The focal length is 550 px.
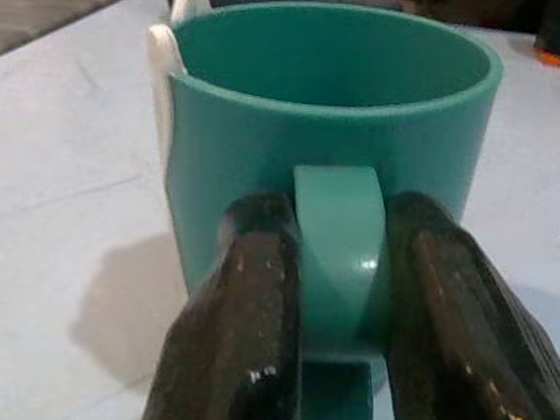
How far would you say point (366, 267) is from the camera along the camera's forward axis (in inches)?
3.20

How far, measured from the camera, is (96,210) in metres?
0.23

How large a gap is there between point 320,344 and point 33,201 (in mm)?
191

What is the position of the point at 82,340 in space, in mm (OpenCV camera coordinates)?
(-62, 41, 173)

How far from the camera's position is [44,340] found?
17.2 cm

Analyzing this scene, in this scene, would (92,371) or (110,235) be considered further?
(110,235)

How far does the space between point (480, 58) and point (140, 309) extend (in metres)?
0.13

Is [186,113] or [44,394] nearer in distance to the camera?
[186,113]

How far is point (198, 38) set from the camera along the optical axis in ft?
0.50

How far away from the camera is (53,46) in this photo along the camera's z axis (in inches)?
15.76

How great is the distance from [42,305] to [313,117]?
0.440 ft

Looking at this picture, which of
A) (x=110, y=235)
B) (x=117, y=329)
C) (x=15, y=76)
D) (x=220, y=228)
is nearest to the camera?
(x=220, y=228)

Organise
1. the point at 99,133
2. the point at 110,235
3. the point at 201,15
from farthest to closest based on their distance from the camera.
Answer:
the point at 99,133 > the point at 110,235 > the point at 201,15

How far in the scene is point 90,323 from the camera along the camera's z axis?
0.589 feet

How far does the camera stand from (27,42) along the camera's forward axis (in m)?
0.41

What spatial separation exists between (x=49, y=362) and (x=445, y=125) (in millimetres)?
134

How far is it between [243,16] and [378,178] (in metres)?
0.08

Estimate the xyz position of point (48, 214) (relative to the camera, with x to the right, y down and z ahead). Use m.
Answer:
(-0.096, 0.002, 0.227)

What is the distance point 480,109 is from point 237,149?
0.05 metres

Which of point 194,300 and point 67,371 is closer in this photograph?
point 194,300

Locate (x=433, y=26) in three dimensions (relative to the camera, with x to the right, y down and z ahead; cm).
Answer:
(4.2, -5.1, 14.9)

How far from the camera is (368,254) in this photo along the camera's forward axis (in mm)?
82

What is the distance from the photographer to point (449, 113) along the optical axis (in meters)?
0.10
